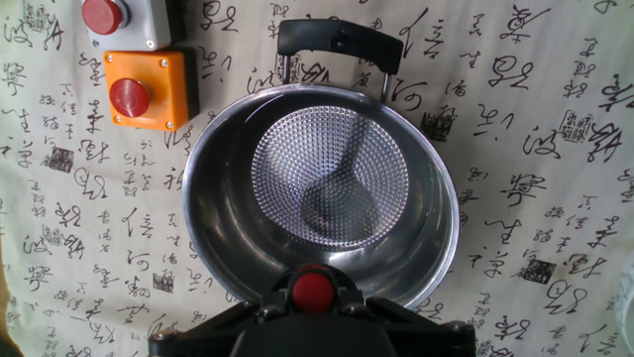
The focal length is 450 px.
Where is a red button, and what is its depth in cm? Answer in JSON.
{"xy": [118, 20], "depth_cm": 41.0}
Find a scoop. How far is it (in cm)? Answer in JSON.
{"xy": [340, 214], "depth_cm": 54.5}
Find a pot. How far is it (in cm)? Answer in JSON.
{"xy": [198, 198], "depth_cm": 48.5}
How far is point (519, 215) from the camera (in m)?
0.512
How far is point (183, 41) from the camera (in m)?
0.498
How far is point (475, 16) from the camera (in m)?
0.438
